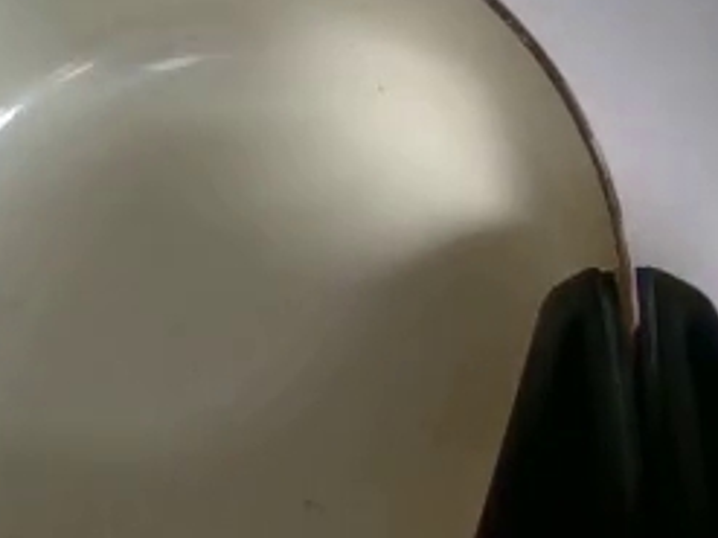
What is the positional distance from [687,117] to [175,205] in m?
0.092

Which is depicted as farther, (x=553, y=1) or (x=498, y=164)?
(x=553, y=1)

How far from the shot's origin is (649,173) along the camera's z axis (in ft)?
0.562

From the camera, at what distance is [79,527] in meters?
0.166

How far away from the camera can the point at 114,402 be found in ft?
0.552

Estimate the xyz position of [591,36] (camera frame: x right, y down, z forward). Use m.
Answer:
(0.044, -0.045, 0.180)

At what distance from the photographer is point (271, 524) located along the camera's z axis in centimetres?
15.8

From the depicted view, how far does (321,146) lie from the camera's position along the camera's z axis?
0.159 meters

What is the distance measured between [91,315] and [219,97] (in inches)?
1.66

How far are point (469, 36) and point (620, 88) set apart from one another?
0.169 feet

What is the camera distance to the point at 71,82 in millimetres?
169

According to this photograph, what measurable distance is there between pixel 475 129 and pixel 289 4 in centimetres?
3.5

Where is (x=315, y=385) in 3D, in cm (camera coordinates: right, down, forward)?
(-0.7, 1.9, 15.9)

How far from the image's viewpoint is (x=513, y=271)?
0.467 ft

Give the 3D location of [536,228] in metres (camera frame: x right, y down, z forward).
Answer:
(0.026, -0.006, 0.138)

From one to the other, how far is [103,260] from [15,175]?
0.063 feet

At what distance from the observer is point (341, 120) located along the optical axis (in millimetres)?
156

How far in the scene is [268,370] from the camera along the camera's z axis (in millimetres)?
162

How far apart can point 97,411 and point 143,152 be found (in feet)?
0.143
